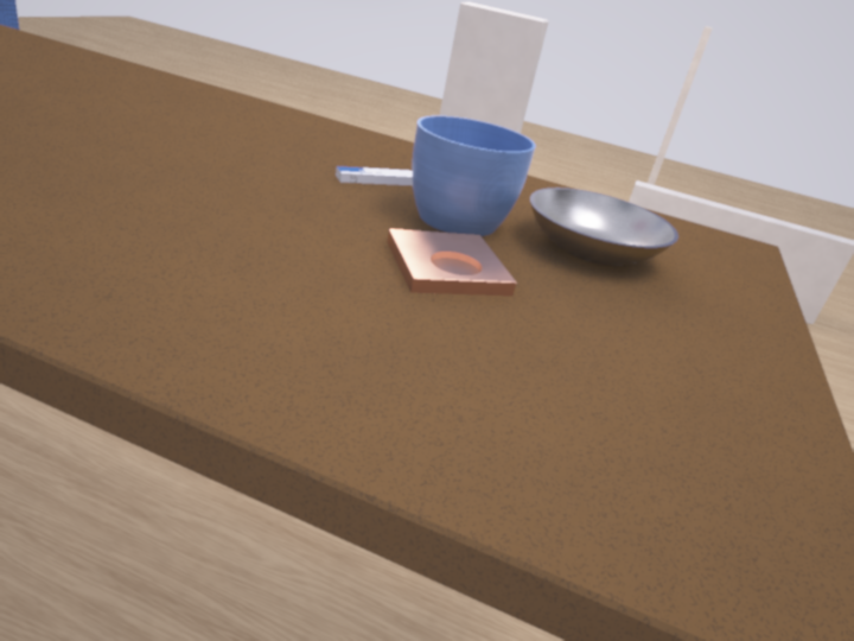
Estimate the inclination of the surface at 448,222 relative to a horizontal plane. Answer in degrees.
66°

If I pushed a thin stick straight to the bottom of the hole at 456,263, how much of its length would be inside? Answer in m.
0.005 meters

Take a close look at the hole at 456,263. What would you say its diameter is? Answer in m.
0.035 meters

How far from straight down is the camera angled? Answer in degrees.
60°

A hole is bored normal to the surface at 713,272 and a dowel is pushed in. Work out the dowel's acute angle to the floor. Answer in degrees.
90°

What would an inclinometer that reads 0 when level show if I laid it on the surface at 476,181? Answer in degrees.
86°

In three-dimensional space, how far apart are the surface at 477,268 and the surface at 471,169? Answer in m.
0.077 meters

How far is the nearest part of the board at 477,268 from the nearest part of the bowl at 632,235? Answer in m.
0.050 meters

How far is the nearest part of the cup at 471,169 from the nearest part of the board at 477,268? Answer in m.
0.015 meters

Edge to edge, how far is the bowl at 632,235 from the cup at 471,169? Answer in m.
0.010 meters

